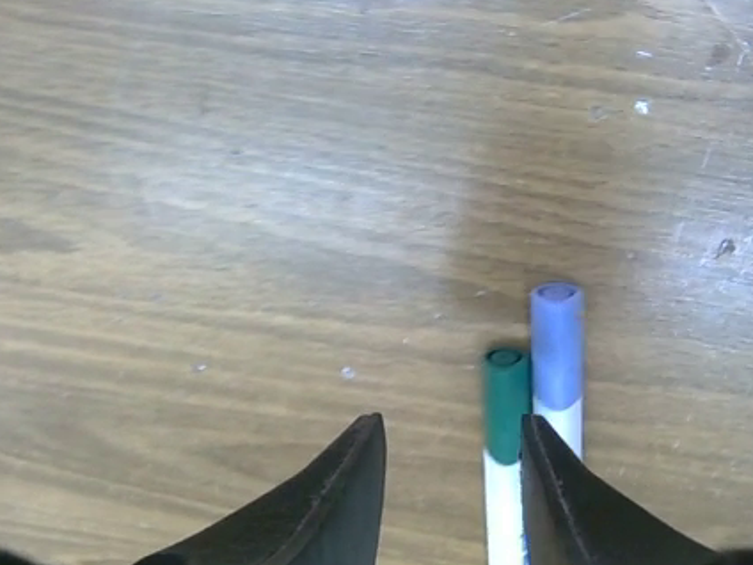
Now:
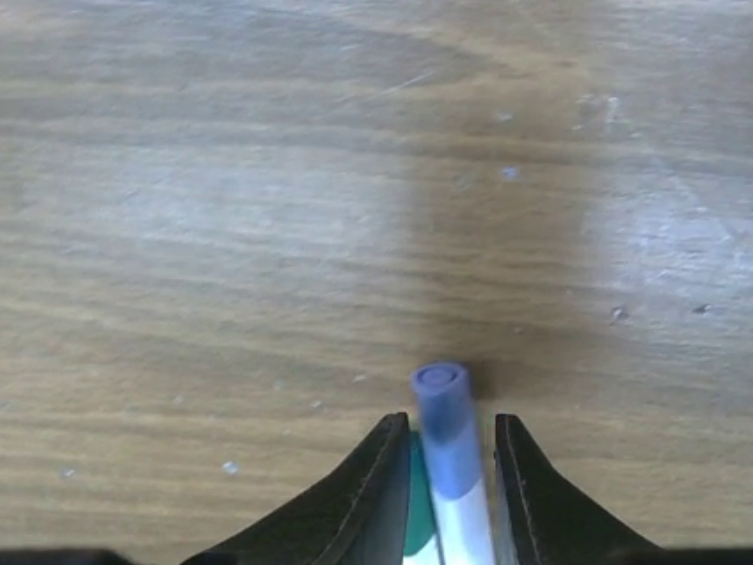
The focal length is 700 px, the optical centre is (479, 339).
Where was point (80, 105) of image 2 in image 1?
[272, 23]
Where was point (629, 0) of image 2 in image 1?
out of view
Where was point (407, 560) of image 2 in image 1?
[501, 471]
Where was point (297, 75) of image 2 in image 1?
[467, 6]
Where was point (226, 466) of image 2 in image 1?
[345, 370]
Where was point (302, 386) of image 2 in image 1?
[427, 297]
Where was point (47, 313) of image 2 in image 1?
[209, 213]
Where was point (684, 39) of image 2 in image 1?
out of view
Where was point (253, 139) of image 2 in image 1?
[419, 62]
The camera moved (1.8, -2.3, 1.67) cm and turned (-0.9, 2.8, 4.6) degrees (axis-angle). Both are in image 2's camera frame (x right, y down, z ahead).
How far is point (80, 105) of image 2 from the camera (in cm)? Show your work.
In image 1: (272, 23)
Lens distortion: small
Corrected for the turn = (272, 23) rotated by (0.9, -2.8, -4.6) degrees = (207, 24)
Parallax in x = 207 - 80 = 127 px
Pixels from centre = 207 - 479 = -272 px
Depth = (focal length * move right - pixels from centre * move ahead) / parallax = (700 * 1.8 - (-272) * 1.67) / 127 = (1260 - (-454.24)) / 127 = 1714.24 / 127 = 13.5 cm
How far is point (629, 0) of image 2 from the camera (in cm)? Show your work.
In image 1: out of view, so can't triangulate
Depth by eye ≈ 11.8 cm
